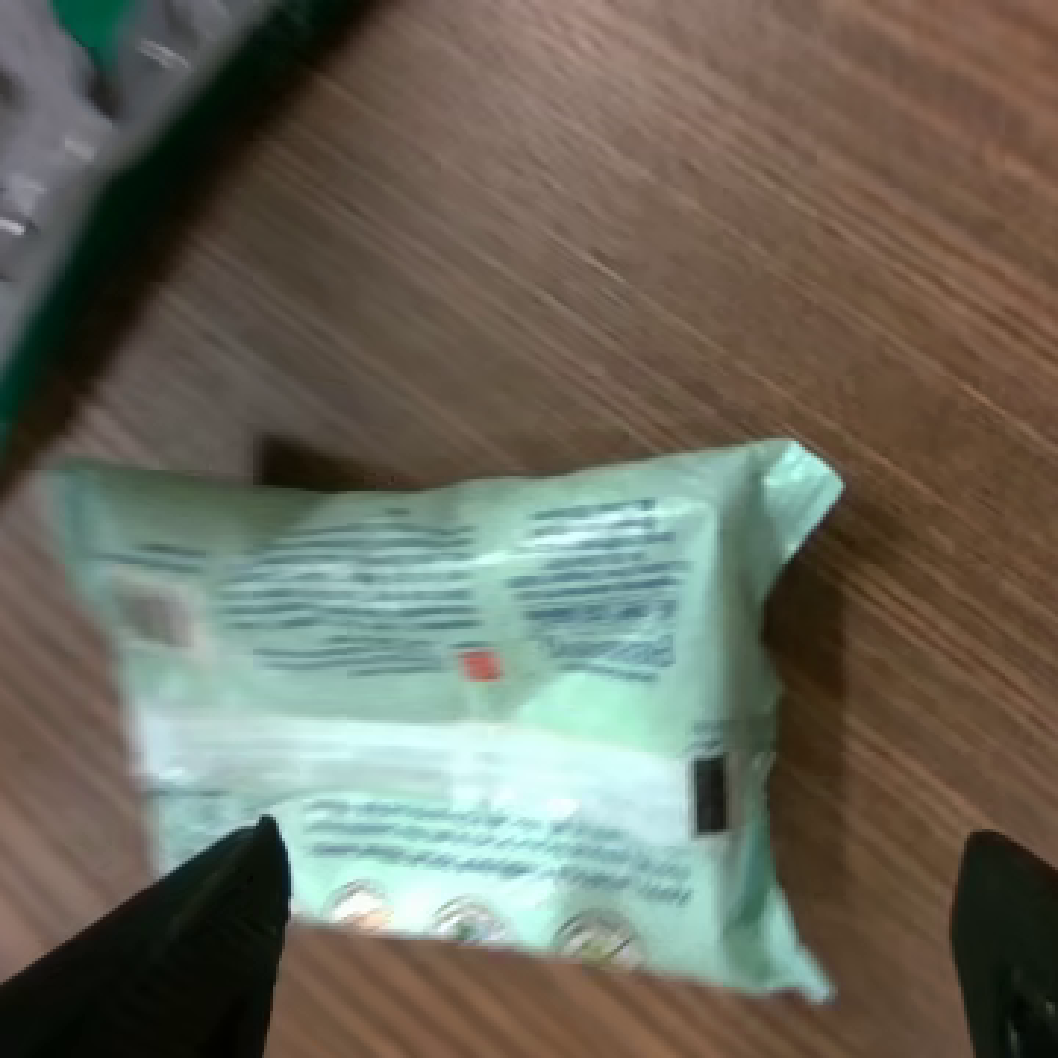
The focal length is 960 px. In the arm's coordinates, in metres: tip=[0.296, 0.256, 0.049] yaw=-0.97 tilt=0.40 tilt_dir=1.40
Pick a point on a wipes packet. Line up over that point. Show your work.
Wipes packet: at (448, 674)
Where the gripper would land: (690, 759)
Offset right in the image ≈ -0.035 m
Offset up in the image ≈ 0.008 m
Image right, in the arm's axes = (cos(yaw), sin(yaw)) = (cos(-0.97), sin(-0.97)) = (0.565, -0.825)
Image up, in the arm's axes = (-sin(yaw), cos(yaw)) = (0.825, 0.565)
Move = offset right × image right + offset up × image up = -0.035 × (0.565, -0.825) + 0.008 × (0.825, 0.565) = (-0.013, 0.033) m
Goal = tip + move = (0.296, 0.256) + (-0.013, 0.033) = (0.283, 0.289) m
Length of the move = √((-0.013)² + 0.033²) = 0.035 m
Lined up already (within 0.02 m)? 0.035 ≥ 0.02, so no
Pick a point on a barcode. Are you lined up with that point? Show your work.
Barcode: at (154, 615)
Where the gripper would land: (690, 759)
Offset right in the image ≈ -0.083 m
Offset up in the image ≈ 0.013 m
Image right, in the arm's axes = (cos(yaw), sin(yaw)) = (cos(-0.97), sin(-0.97)) = (0.565, -0.825)
Image up, in the arm's axes = (-sin(yaw), cos(yaw)) = (0.825, 0.565)
Move = offset right × image right + offset up × image up = -0.083 × (0.565, -0.825) + 0.013 × (0.825, 0.565) = (-0.036, 0.076) m
Goal = tip + move = (0.296, 0.256) + (-0.036, 0.076) = (0.260, 0.332) m
Length of the move = √((-0.036)² + 0.076²) = 0.084 m
Lined up (within 0.02 m)? 0.084 ≥ 0.02, so no
